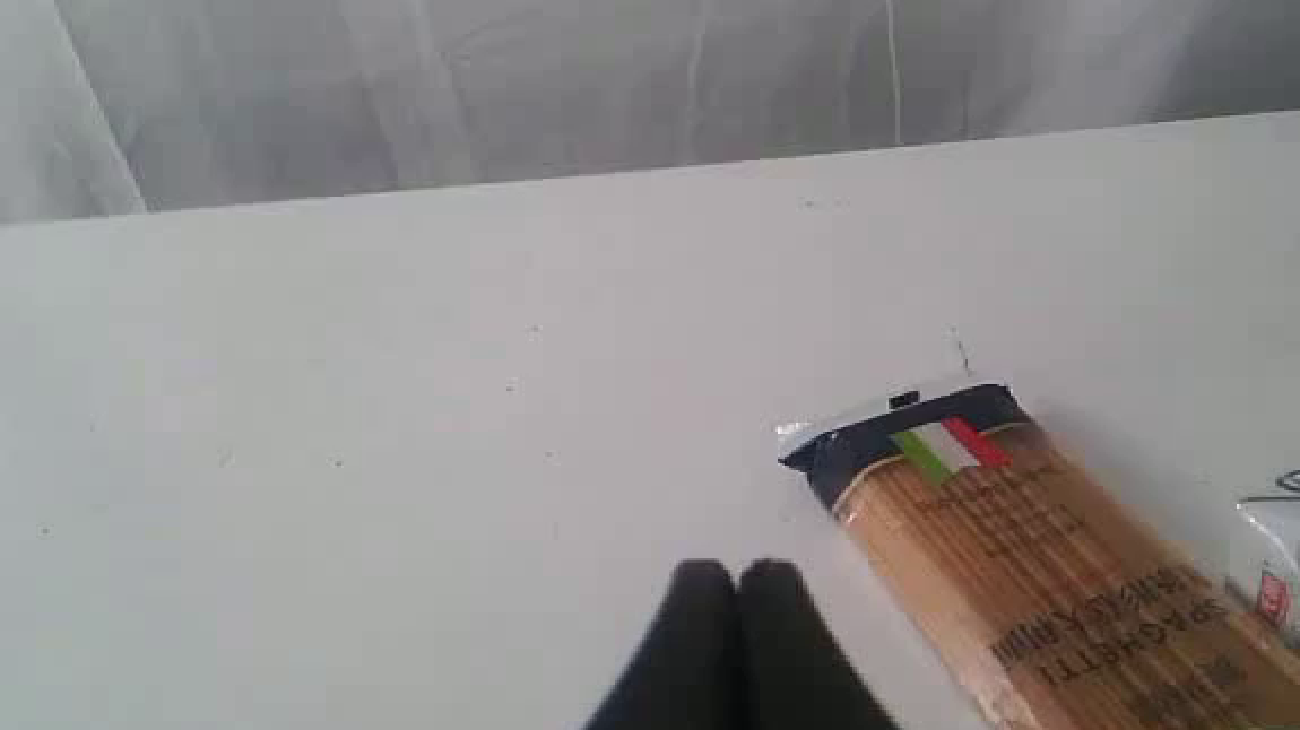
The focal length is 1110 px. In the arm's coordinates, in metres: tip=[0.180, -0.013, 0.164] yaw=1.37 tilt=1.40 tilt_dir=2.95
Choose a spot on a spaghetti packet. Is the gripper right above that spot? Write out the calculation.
Spaghetti packet: at (1063, 602)
Going straight down, the gripper lands: below the image
Error right in the image ≈ 0.090 m
Error up in the image ≈ 0.159 m
Image right, in the arm's axes = (cos(yaw), sin(yaw)) = (cos(1.37), sin(1.37)) = (0.199, 0.980)
Image up, in the arm's axes = (-sin(yaw), cos(yaw)) = (-0.980, 0.199)
Move = error right · image right + error up · image up = 0.090 · (0.199, 0.980) + 0.159 · (-0.980, 0.199) = (-0.138, 0.120) m
Goal = tip + move = (0.180, -0.013) + (-0.138, 0.120) = (0.042, 0.107) m
Distance to move = √((-0.138)² + 0.120²) = 0.183 m
Lined up (within 0.02 m)? 0.183 ≥ 0.02, so no
